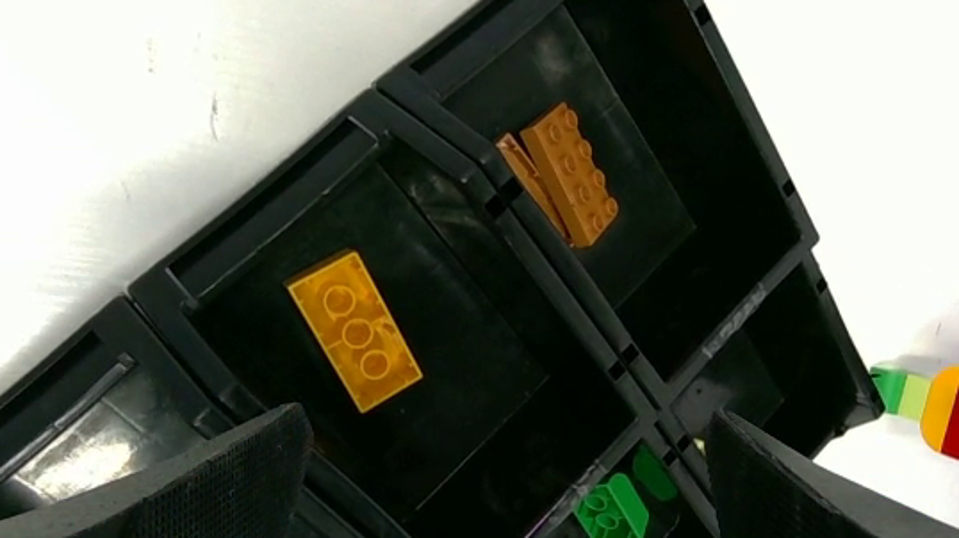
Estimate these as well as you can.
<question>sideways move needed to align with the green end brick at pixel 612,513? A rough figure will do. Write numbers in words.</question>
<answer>Right: five centimetres</answer>
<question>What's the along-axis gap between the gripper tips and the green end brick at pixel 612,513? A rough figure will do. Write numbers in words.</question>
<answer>Nine centimetres</answer>
